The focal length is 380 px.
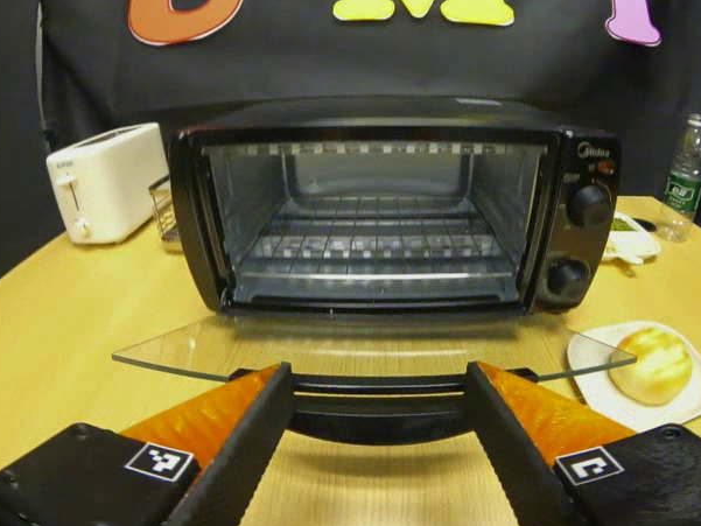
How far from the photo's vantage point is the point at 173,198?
249mm

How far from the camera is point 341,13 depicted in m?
0.495

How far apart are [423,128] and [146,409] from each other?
0.991 feet

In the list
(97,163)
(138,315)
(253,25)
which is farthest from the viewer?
(253,25)

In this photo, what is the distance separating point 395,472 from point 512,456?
13.3cm

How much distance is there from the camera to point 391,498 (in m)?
0.176

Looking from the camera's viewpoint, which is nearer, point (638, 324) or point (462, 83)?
point (638, 324)

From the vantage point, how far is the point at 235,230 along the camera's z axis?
0.993 feet

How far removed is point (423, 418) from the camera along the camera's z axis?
0.141 m

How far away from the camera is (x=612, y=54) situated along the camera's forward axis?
469 millimetres

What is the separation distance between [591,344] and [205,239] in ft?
1.067

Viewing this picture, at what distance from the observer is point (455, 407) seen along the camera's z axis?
0.142 metres

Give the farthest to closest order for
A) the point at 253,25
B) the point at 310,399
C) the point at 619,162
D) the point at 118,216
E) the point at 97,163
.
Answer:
the point at 253,25 → the point at 118,216 → the point at 97,163 → the point at 619,162 → the point at 310,399

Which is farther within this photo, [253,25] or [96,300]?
[253,25]

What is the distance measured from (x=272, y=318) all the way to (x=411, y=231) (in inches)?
6.70

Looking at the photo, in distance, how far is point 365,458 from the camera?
0.205 metres

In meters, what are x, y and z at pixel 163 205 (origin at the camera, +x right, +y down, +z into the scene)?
(-0.246, -0.077, 0.439)

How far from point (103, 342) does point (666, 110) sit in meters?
1.038

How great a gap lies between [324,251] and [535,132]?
22.0cm

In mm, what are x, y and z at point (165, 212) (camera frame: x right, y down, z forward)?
(-248, -68, 448)

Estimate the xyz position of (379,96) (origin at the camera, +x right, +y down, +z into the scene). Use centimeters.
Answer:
(4.4, -31.1, 55.6)

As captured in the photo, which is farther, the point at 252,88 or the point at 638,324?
the point at 252,88

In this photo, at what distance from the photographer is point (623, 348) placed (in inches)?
8.76
